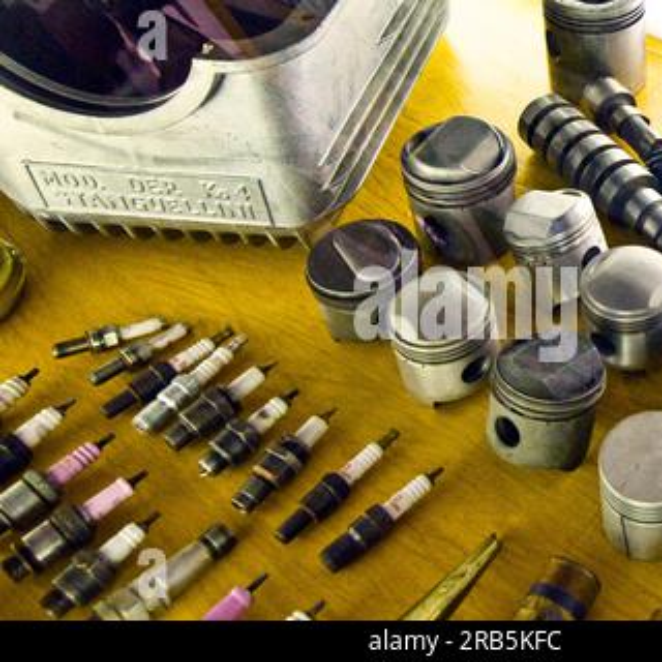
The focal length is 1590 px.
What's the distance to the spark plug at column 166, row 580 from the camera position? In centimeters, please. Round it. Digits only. 82
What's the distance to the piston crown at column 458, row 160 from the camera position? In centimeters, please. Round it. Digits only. 90
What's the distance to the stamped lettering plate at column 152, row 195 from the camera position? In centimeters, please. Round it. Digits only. 93
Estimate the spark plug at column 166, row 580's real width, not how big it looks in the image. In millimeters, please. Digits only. 20
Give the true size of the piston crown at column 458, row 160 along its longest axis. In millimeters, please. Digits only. 63
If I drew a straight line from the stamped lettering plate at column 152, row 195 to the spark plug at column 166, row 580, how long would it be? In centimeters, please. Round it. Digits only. 24
